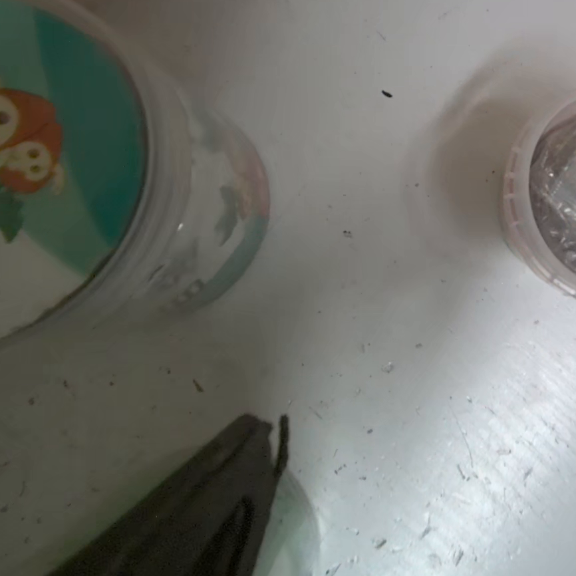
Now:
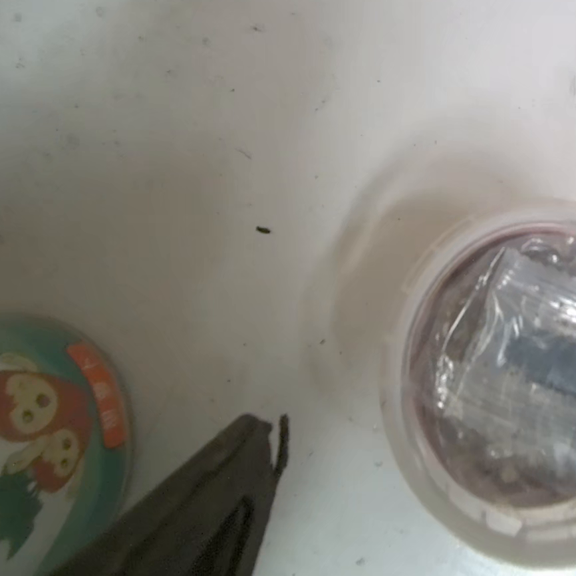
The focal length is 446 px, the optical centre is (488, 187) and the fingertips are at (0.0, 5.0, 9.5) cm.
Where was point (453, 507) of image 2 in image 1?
[536, 264]
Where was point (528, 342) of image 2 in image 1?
out of view
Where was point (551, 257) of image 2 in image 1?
out of view
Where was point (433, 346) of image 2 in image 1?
[543, 161]
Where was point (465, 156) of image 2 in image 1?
[537, 82]
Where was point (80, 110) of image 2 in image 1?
out of view
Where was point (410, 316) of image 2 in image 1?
[533, 141]
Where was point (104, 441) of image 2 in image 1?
[260, 211]
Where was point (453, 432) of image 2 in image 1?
[548, 214]
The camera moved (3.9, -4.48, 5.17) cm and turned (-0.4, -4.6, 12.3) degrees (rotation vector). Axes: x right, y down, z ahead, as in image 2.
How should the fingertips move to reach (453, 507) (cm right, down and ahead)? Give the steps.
Same point in image 1: (536, 264)
Lens distortion: small
Corrected for the turn = (536, 264) rotated by (0.4, 4.6, -12.3) degrees = (588, 246)
Parallax in y = 246 - 507 = -261 px
Pixels from centre = 246 - 187 = 59 px
Depth = (focal length * move down - pixels from centre * move ahead) / parallax = (446 * (-4.48) - 59 * 5.17) / (-261) = (-1998.08 - 305.03) / (-261) = -2303.11 / (-261) = 8.8 cm
Right of the camera: about -0.7 cm
Down from the camera: about 5.9 cm
Offset = (right, down, depth) - fingertips = (-0.7, 5.9, 8.8) - (0.0, 5.0, 9.5) = (-0.7, 0.9, -0.7) cm
Would closing now pinch that exact spot? yes
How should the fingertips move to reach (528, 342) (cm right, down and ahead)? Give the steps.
Same point in image 1: out of view, so can't triangulate
Estimated depth: about 9.2 cm
Right of the camera: about 0.8 cm
Down from the camera: about 3.0 cm
Offset = (right, down, depth) - fingertips = (0.8, 3.0, 9.2) - (0.0, 5.0, 9.5) = (0.8, -2.0, -0.3) cm
Would closing now pinch that exact spot? no
